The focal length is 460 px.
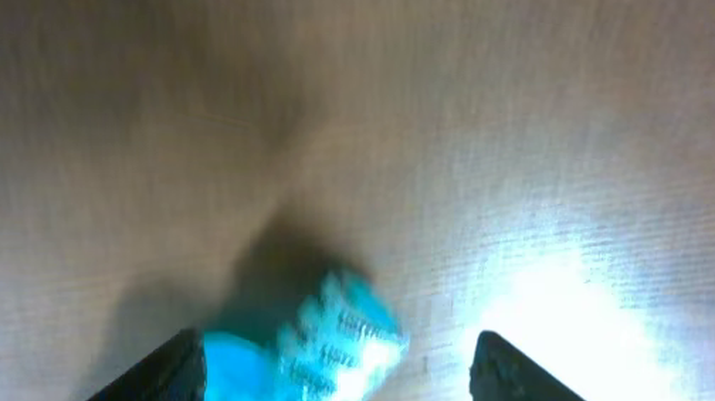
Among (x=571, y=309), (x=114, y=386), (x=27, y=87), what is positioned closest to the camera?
(x=114, y=386)

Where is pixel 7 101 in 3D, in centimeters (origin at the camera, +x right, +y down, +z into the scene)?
(-11.0, -3.1, 13.8)

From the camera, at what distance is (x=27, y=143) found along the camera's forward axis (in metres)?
0.141

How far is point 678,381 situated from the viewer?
179 millimetres

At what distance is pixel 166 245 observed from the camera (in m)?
0.152

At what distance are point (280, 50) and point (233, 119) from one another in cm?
2.6

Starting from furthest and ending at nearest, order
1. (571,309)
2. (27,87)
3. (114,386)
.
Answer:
1. (571,309)
2. (27,87)
3. (114,386)

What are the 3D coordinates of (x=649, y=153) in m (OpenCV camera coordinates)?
(0.098, -0.016, 0.158)

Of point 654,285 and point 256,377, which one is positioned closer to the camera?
point 256,377

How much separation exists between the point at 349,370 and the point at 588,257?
0.092m

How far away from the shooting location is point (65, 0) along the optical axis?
5.22 inches

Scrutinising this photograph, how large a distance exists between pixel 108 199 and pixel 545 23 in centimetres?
15.2

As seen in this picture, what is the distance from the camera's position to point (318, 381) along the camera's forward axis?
0.137 m

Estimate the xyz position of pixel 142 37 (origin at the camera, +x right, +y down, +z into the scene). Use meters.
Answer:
(-0.066, -0.050, 0.137)

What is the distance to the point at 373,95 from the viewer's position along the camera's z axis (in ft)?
0.480

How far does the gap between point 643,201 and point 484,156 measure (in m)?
0.059

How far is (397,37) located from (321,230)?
6.7cm

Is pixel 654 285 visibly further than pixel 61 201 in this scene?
Yes

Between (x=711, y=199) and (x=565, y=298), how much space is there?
0.198 ft

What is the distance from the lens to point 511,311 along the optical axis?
0.167m

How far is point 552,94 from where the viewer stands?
0.495ft

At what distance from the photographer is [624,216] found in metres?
0.162

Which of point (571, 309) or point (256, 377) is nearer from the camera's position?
point (256, 377)
